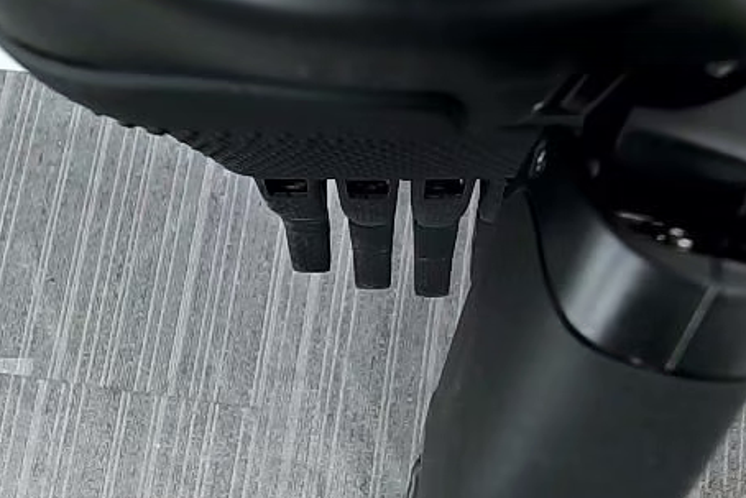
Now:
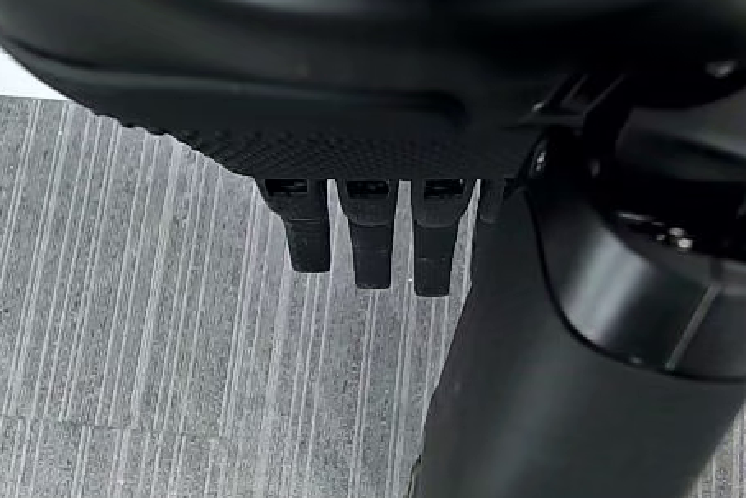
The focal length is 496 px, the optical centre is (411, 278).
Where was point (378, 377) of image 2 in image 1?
[406, 354]
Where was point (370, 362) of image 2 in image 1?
[398, 339]
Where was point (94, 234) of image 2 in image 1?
[136, 208]
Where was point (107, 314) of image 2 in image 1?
[147, 286]
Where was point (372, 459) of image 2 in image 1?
[397, 434]
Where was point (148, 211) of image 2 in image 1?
[188, 187]
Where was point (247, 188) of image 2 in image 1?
hidden
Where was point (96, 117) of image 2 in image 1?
hidden
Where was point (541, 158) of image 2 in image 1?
on the gripper
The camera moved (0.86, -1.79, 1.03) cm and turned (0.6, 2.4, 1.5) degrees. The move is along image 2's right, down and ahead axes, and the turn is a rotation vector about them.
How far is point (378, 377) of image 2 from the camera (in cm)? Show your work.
In image 1: (406, 354)
Lens distortion: small
With the camera's turn undone = (406, 354) rotated by (-0.6, -2.4, -1.5) degrees = (387, 360)
Parallax in y = 360 - 377 = -17 px
Pixels from centre = 360 - 278 = 82 px
Depth = (focal length · move down - pixels from centre · move ahead) / parallax = (496 · (-1.79) - 82 · 1.03) / (-17) = (-887.84 - 84.46) / (-17) = -972.3 / (-17) = 57.2 cm
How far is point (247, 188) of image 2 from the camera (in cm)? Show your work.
In image 1: hidden, so can't triangulate
Depth ≈ 59.8 cm
